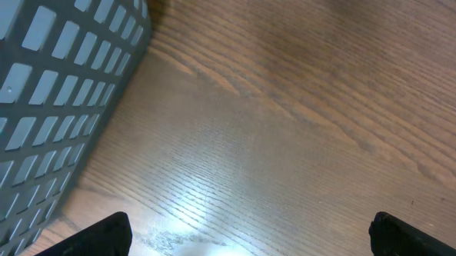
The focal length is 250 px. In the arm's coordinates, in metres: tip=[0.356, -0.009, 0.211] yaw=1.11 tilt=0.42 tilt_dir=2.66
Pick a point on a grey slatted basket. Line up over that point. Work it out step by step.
Grey slatted basket: at (74, 41)
Going straight down, the gripper lands at: (245, 160)
Gap right in the picture ≈ -0.123 m
Gap up in the picture ≈ 0.100 m
Picture right, in the arm's axes = (cos(yaw), sin(yaw)) = (cos(1.11), sin(1.11)) = (0.445, 0.896)
Picture up, in the arm's axes = (-sin(yaw), cos(yaw)) = (-0.896, 0.445)
Move = gap right × picture right + gap up × picture up = -0.123 × (0.445, 0.896) + 0.100 × (-0.896, 0.445) = (-0.144, -0.066) m
Goal = tip + move = (0.356, -0.009) + (-0.144, -0.066) = (0.212, -0.075) m
Distance to move = √((-0.144)² + (-0.066)²) = 0.158 m
Lined up before moving (within 0.02 m)? 0.158 ≥ 0.02, so no
